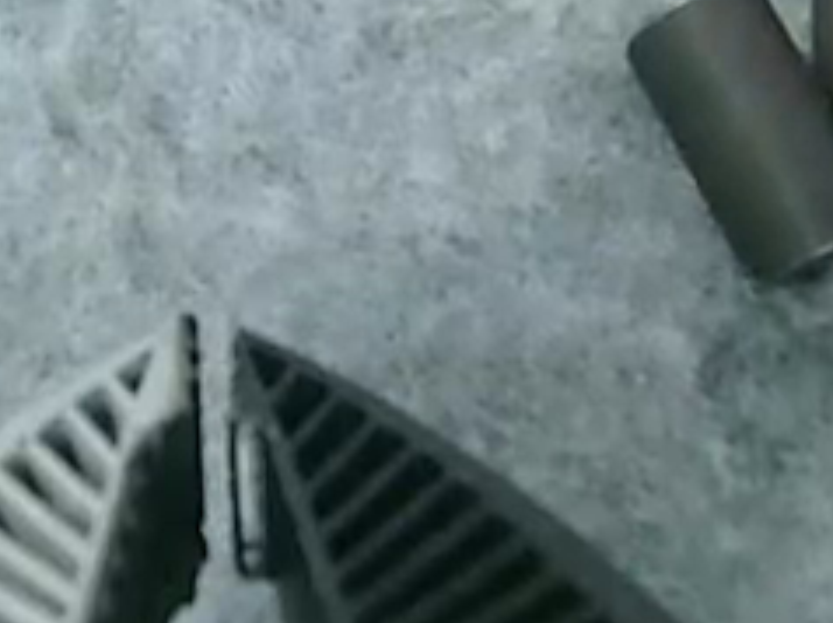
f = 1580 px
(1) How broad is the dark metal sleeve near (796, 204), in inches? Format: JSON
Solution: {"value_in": 0.6}
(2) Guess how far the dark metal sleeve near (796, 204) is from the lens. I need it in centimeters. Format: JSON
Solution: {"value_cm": 16.5}
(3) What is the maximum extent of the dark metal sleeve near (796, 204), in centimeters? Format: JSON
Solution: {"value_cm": 3.1}
